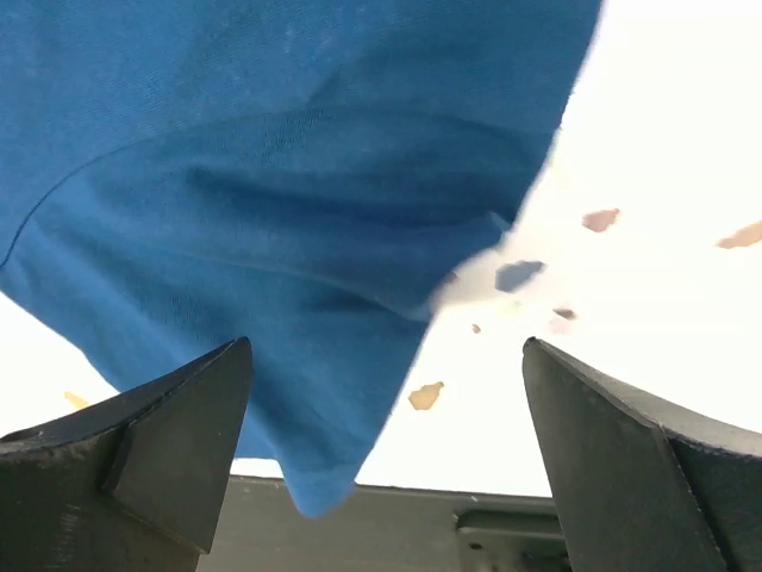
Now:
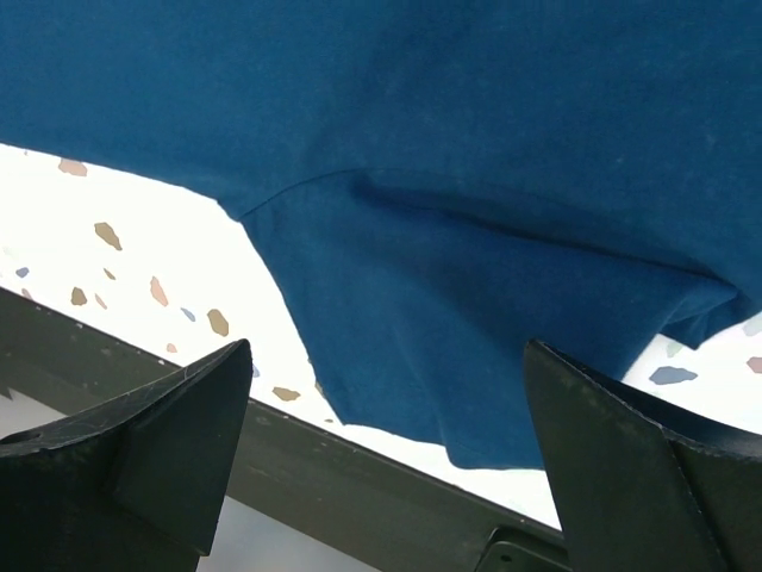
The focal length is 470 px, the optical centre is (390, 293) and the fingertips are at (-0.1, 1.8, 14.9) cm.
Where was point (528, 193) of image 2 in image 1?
[228, 120]
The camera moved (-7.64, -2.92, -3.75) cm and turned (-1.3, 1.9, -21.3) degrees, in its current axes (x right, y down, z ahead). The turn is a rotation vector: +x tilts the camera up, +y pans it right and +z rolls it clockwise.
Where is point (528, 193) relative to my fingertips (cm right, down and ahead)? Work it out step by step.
Same point in image 1: (228, 120)
Lens distortion: small
Without the rotation = (228, 120) rotated by (1.3, -1.9, 21.3) degrees = (287, 55)
Shift in x = 287 - 528 = -241 px
Pixels from centre = 287 - 390 = -103 px
Depth = (focal length * move right - pixels from centre * move ahead) / shift = (470 * (-7.64) - (-103) * (-3.75)) / (-241) = (-3590.8 - 386.25) / (-241) = -3977.05 / (-241) = 16.5 cm
Right of the camera = (x - centre x) * depth / focal length = (528 - 390) * 16.5 / 470 = 4.8 cm
Down from the camera = (y - centre y) * depth / focal length = (193 - 293) * 16.5 / 470 = -3.5 cm
Offset = (right, down, depth) - fingertips = (4.8, -3.5, 16.5) - (-0.1, 1.8, 14.9) = (4.9, -5.3, 1.6) cm
Would closing now pinch that exact spot? no
